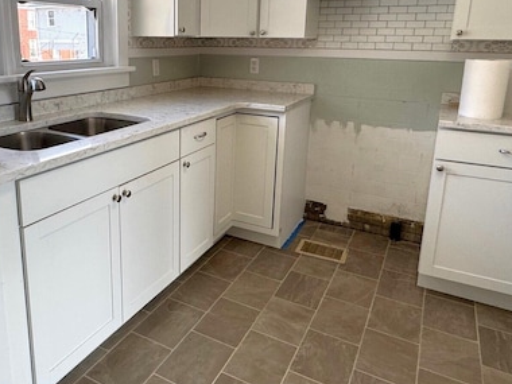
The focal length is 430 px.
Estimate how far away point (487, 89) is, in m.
2.211
